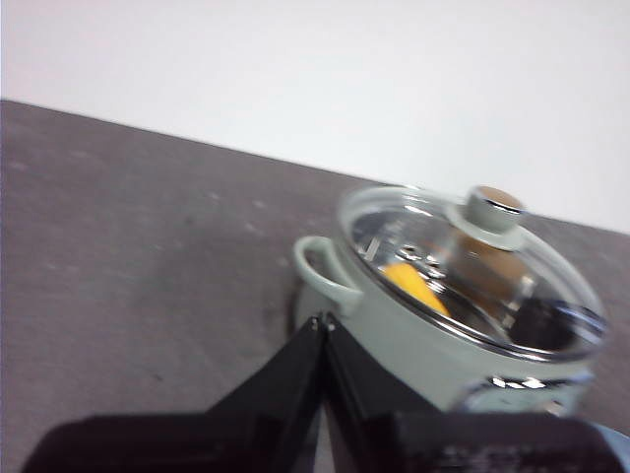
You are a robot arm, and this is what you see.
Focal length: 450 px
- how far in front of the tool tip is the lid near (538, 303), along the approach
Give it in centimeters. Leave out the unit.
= 26.4
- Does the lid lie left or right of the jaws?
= right
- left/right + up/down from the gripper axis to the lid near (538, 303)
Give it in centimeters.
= 20.6 right; 13.7 down
